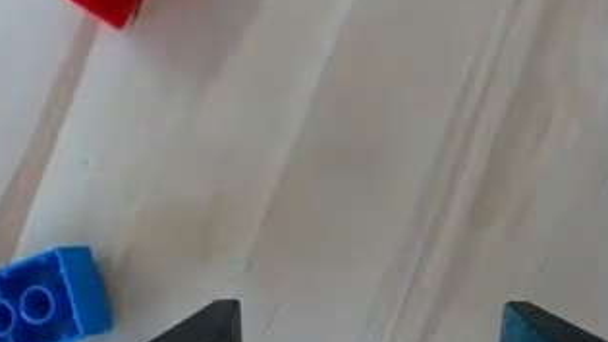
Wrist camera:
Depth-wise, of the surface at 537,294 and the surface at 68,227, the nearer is the surface at 537,294.
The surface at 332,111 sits 21 cm from the camera.
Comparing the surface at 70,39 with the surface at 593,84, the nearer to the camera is the surface at 593,84.
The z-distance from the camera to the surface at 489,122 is 20 cm.
